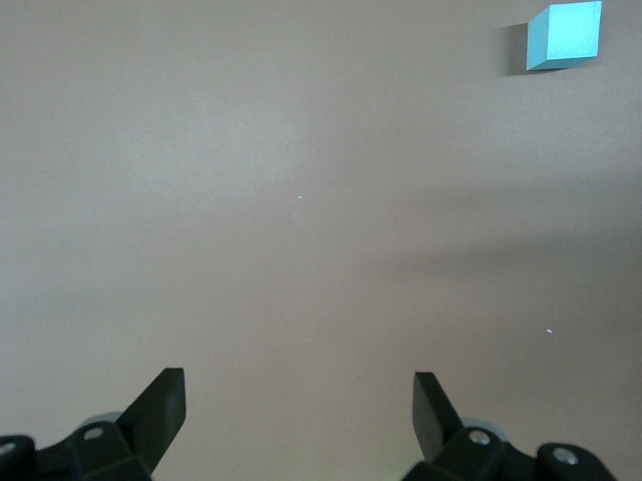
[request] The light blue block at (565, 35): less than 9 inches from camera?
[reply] No.
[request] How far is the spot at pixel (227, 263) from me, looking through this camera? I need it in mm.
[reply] Roughly 610 millimetres.
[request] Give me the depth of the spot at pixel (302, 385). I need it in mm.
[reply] Roughly 643 millimetres.
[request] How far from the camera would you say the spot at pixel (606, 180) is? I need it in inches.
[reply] Roughly 21.7 inches.
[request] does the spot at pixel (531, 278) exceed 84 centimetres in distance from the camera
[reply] No.
